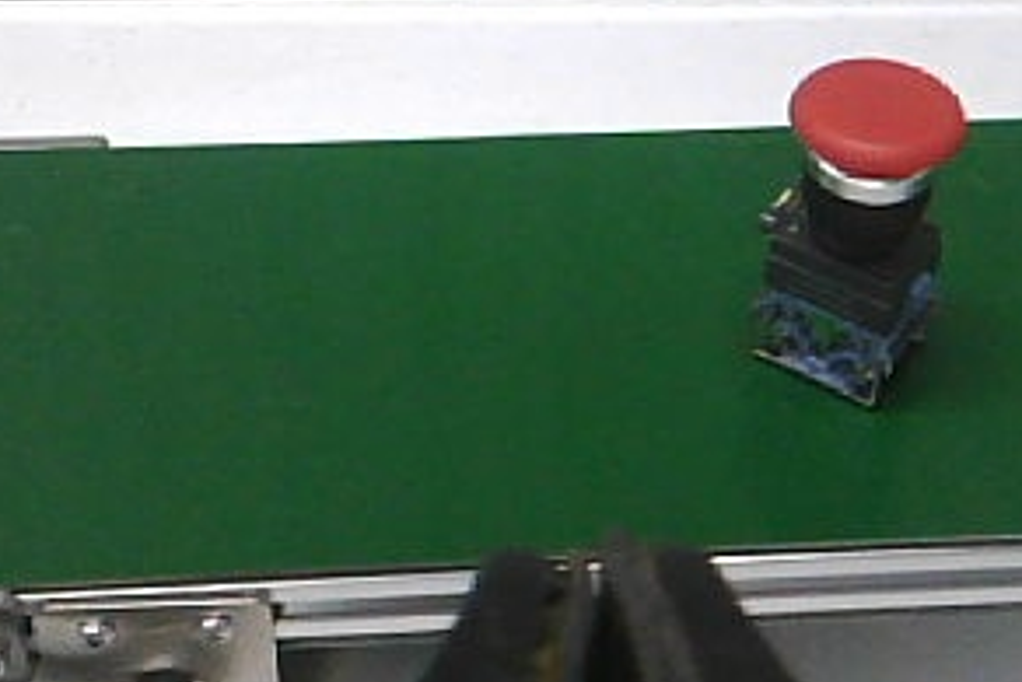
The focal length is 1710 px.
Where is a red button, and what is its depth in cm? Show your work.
Location: (866, 117)
Edges: (792, 118), (964, 118)
Apparent size = 964 - 792 = 172 px
Actual size: about 3.7 cm
Depth = focal length * actual size / apparent size = 1710 * 3.7 / 172 = 36.8 cm
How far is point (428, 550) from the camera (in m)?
0.371
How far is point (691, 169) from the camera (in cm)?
47.1
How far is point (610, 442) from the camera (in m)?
0.396
